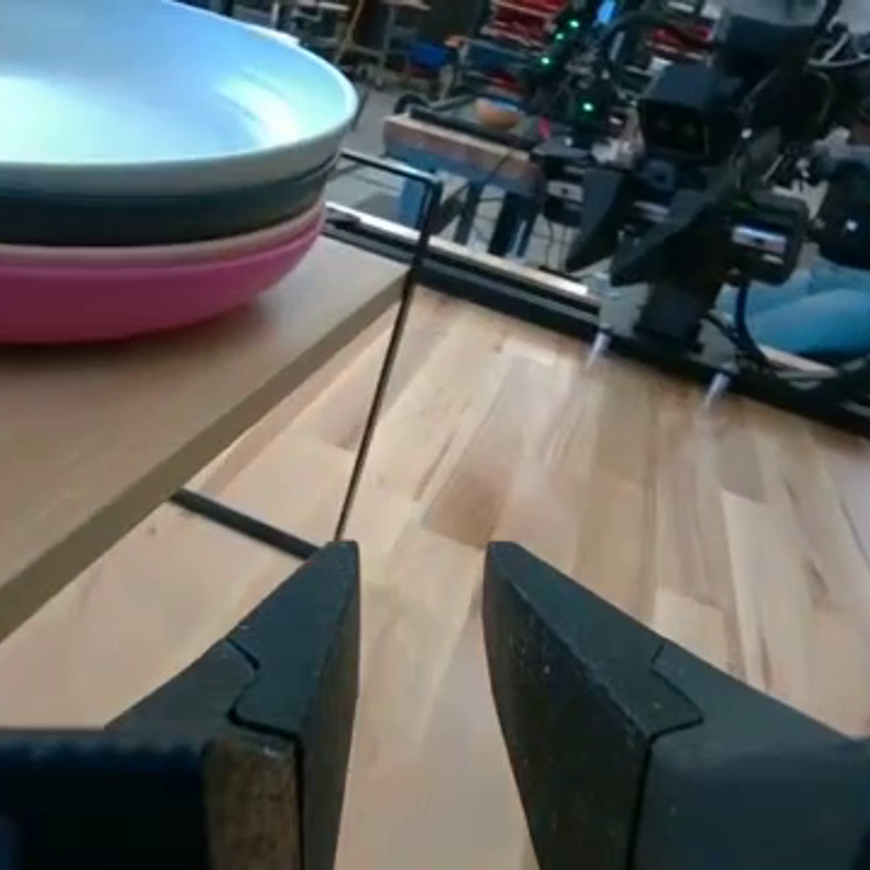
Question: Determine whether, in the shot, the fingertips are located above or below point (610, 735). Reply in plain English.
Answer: In the shot, the fingertips are above point (610, 735).

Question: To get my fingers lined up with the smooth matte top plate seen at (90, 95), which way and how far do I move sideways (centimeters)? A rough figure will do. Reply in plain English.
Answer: Roughly 10 centimeters to the left for the smooth matte top plate seen at (90, 95).

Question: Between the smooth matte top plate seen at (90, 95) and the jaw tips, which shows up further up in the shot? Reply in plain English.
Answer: In the shot, the smooth matte top plate seen at (90, 95) appears further up.

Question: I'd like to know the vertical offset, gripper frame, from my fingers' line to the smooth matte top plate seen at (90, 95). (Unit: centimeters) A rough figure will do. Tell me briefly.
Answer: Should be 8 centimeters up.

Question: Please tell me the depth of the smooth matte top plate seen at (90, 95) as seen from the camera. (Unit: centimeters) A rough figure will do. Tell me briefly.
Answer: Roughly 25 centimeters.

